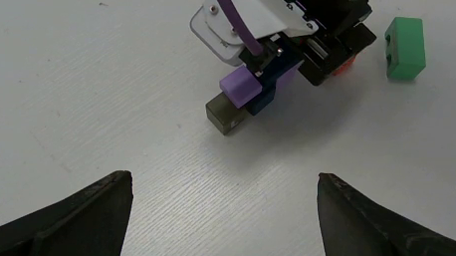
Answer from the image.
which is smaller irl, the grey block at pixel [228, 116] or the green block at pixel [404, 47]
The grey block
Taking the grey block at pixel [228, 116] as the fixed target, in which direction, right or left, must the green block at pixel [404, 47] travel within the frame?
Left
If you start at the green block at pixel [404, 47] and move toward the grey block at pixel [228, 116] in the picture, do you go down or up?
Down
